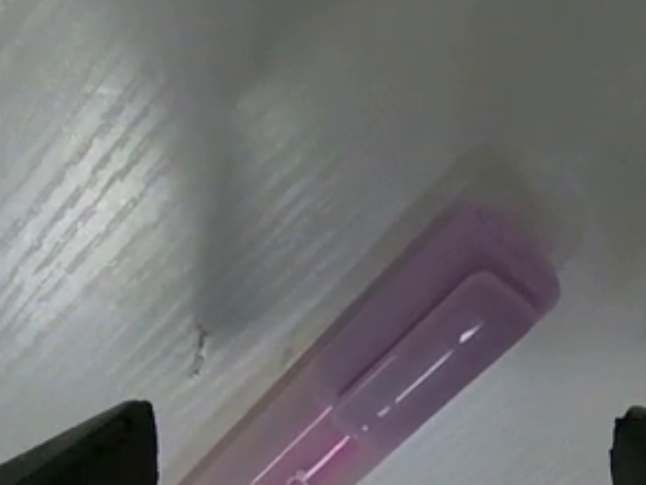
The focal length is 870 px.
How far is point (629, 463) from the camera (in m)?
0.137
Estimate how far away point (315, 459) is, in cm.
17.7
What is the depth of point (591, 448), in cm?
18.0
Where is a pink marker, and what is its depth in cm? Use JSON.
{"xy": [472, 286], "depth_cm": 15.4}
